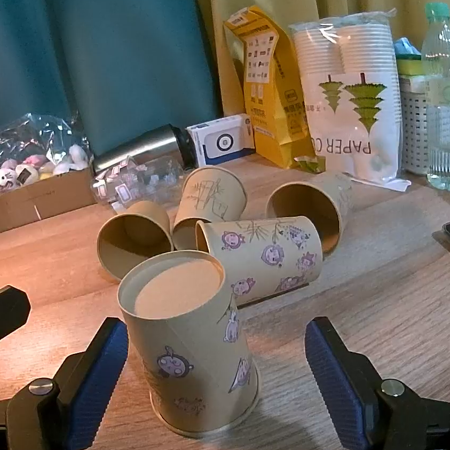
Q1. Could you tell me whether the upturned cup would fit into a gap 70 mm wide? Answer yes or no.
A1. Yes

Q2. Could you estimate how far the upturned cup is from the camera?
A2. 136 mm

